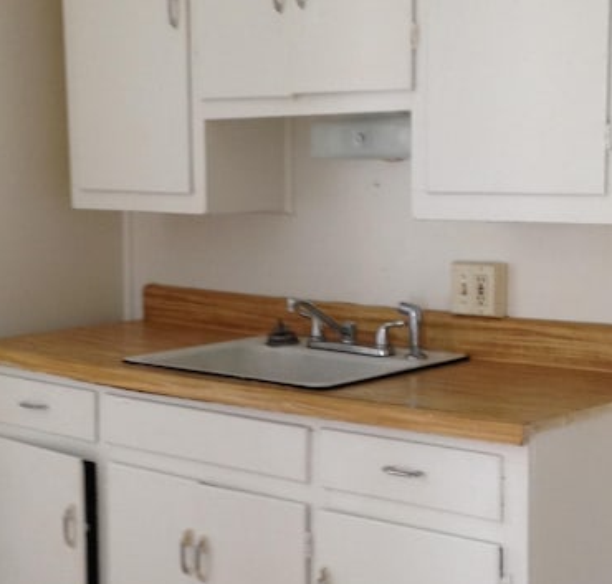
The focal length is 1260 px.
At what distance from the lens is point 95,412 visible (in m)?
2.69

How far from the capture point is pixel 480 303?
2.67 m

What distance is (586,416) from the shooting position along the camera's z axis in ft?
6.93

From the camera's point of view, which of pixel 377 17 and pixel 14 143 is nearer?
pixel 377 17

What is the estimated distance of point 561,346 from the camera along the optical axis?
255 centimetres

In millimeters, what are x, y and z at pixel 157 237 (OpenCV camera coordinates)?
(-404, -149, 3435)

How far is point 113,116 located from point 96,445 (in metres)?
0.81

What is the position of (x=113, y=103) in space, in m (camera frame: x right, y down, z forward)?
(-0.46, -0.45, 3.01)

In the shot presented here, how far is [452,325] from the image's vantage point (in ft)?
8.96

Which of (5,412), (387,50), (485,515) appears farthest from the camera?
(5,412)

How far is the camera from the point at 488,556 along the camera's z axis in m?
2.03

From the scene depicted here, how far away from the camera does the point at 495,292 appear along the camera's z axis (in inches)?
104

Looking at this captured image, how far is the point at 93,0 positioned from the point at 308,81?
28.2 inches

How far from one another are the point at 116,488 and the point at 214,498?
30 cm

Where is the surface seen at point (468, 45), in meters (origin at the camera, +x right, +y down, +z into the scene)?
(0.30, -0.45, 2.32)

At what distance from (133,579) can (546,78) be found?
1.33 m

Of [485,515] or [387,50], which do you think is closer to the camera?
[485,515]

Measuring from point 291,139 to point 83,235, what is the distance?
688 mm

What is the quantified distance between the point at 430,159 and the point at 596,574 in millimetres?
823

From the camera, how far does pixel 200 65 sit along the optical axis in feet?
9.21

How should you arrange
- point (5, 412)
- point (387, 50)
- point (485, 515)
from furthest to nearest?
1. point (5, 412)
2. point (387, 50)
3. point (485, 515)

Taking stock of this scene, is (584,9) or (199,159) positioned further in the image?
(199,159)

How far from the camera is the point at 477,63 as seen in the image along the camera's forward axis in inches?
91.2
